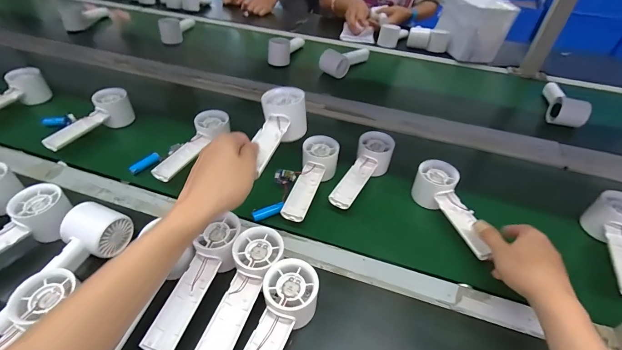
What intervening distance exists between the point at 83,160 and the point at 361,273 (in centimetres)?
51.0

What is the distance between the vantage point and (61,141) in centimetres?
52.5

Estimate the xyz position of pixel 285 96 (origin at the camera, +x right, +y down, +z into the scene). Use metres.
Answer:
(-0.035, -0.108, 0.437)

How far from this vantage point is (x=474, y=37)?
2.870ft

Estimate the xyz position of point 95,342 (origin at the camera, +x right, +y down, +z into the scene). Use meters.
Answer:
(-0.160, 0.124, 0.236)

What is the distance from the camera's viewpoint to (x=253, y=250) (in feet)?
1.215

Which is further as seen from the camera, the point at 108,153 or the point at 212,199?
the point at 108,153

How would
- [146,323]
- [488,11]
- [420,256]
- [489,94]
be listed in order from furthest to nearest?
[489,94] > [488,11] > [420,256] > [146,323]

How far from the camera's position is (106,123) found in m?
0.588

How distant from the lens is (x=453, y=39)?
3.124ft

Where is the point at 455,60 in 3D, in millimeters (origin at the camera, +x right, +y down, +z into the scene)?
(405, -321, 894)

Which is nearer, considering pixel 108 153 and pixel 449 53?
pixel 108 153

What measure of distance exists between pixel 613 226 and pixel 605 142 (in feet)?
4.731

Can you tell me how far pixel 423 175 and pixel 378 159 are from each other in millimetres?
78

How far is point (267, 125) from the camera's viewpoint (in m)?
0.423

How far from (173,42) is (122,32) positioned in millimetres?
729

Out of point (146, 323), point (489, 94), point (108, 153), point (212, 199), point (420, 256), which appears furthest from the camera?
point (489, 94)

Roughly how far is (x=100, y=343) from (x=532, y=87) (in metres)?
1.079

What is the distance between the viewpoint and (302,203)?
46.0cm

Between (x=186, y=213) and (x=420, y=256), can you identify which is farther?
(x=420, y=256)

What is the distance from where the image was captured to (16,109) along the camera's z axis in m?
0.626

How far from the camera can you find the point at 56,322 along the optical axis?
22.4 centimetres

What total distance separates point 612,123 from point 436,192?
5.124 ft
